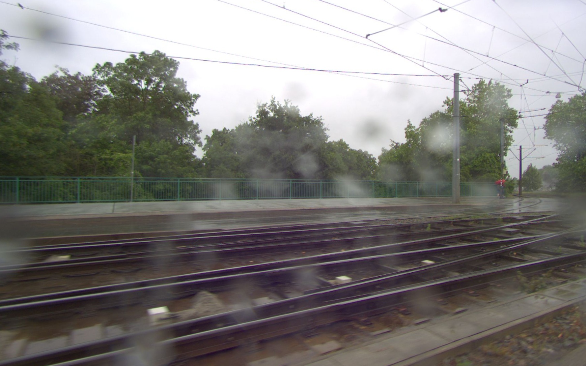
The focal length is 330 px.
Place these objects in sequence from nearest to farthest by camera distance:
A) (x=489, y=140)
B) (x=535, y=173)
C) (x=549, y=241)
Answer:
(x=549, y=241) → (x=489, y=140) → (x=535, y=173)

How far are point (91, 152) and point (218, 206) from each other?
50.6ft

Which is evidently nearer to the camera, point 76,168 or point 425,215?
point 425,215

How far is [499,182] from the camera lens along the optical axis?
30.3m

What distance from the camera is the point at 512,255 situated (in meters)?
6.21

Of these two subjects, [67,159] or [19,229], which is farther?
[67,159]

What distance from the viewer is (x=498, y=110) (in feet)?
132

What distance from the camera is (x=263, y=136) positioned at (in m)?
46.7

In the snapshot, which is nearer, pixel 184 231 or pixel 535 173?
pixel 184 231

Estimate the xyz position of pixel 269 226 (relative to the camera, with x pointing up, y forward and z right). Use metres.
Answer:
(-1.11, 8.91, -0.64)

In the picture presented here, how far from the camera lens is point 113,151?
24.2 meters

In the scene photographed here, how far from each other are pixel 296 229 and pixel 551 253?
209 inches

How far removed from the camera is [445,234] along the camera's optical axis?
8.07 meters

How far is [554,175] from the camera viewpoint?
176 ft

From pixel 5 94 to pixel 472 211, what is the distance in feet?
79.7

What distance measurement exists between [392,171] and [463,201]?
8.84 meters

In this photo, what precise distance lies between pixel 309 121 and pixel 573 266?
4498 centimetres

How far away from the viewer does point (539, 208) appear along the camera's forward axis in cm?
1610

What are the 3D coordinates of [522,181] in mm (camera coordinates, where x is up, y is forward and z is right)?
(413, 76108, 53224)

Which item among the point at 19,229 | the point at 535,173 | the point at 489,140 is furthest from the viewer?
the point at 535,173

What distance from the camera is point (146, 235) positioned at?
8.03 m

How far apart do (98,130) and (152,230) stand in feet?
77.7

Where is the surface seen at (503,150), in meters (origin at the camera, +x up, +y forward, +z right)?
(3.66, 38.85, 24.87)
